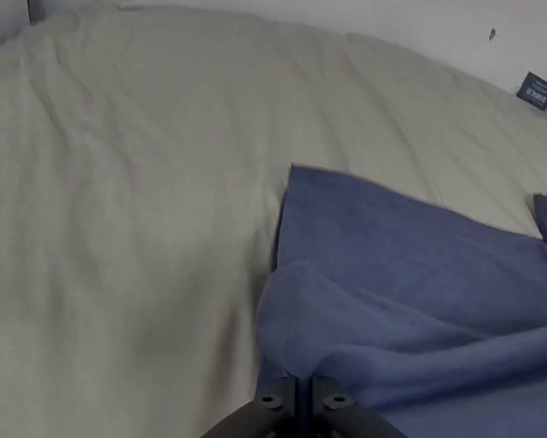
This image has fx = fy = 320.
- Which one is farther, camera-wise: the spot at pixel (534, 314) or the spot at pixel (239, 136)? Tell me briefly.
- Looks like the spot at pixel (239, 136).
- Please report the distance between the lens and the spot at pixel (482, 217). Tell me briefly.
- Around 389 mm.
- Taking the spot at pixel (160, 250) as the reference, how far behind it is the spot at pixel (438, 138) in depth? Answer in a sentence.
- It's 225 mm farther away.
